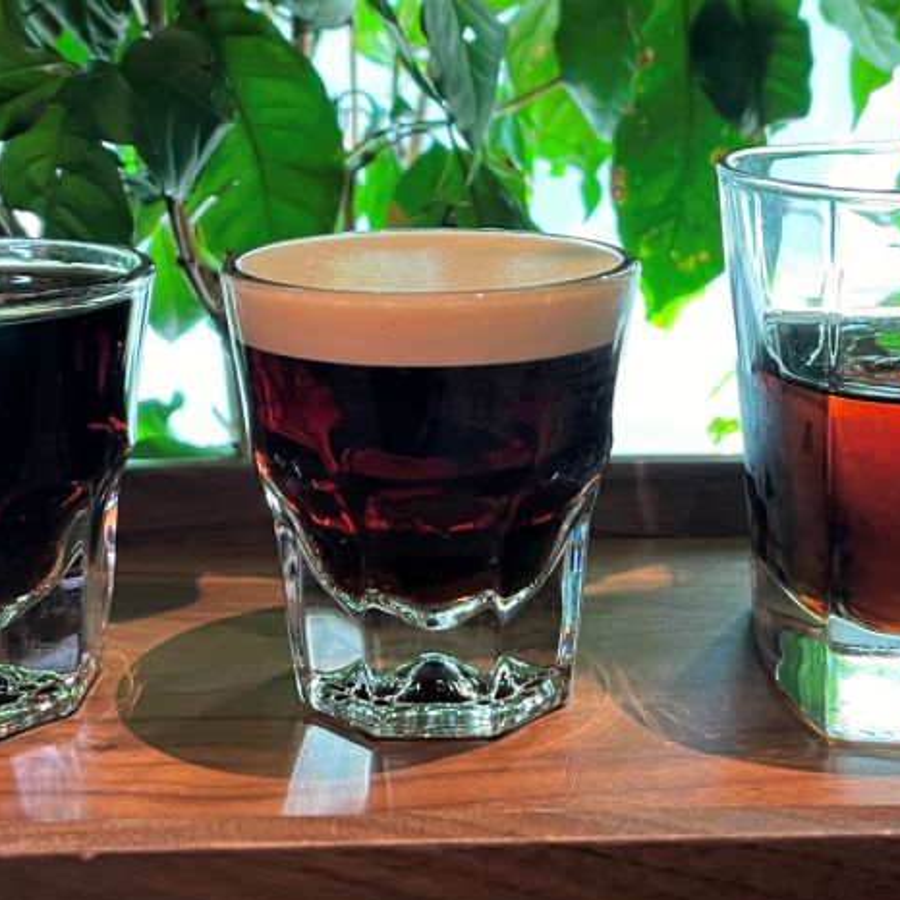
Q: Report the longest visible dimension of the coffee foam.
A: 6.9 centimeters
